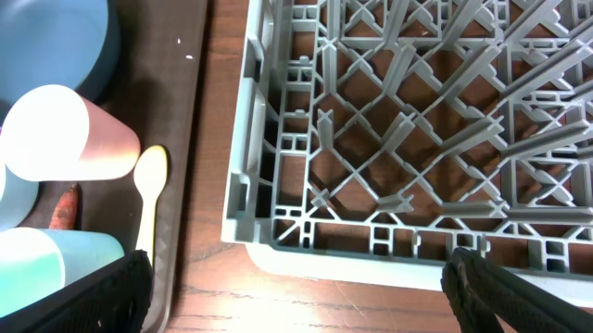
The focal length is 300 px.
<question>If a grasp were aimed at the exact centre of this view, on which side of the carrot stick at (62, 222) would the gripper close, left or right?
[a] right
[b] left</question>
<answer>a</answer>
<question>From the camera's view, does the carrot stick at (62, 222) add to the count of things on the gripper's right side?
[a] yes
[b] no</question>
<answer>b</answer>
